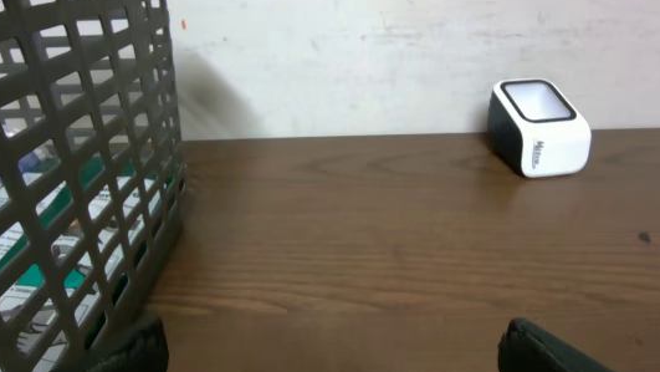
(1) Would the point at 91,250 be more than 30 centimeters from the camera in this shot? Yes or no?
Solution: no
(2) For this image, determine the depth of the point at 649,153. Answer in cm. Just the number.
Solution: 53.5
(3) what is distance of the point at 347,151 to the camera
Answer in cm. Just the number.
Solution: 57.5
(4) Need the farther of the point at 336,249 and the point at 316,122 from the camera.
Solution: point at 316,122
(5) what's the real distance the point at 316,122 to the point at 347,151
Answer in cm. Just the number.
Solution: 7.9
